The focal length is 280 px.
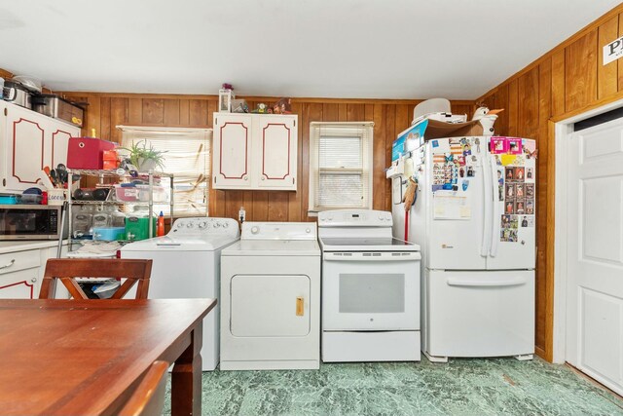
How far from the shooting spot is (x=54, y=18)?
177 centimetres

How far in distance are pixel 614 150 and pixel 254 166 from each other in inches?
104

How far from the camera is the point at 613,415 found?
5.20 ft

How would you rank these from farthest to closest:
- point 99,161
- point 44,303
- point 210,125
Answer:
point 210,125 → point 99,161 → point 44,303

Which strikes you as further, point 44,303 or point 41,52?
point 41,52

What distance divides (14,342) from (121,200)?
188 centimetres

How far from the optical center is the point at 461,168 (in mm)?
2098

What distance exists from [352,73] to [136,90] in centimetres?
218

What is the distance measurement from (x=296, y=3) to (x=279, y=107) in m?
1.16

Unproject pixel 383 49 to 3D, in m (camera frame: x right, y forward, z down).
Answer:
(0.54, 2.09, -1.20)

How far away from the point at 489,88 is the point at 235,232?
2.89m

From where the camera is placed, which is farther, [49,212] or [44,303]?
[49,212]

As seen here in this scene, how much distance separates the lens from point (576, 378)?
1.92m

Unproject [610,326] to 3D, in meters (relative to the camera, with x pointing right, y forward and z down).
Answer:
(1.93, 1.78, 0.76)

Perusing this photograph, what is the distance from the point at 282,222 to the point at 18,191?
2.25 meters

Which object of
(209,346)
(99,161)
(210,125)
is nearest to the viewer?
(209,346)

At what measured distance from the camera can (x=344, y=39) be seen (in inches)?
77.8

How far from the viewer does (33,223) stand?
2.24 m

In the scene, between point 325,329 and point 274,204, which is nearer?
point 325,329

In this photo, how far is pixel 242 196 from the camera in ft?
9.66

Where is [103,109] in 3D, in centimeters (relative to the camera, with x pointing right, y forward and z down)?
(-217, 289, -103)

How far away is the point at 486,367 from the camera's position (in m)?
2.06

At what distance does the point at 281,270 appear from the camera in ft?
6.57
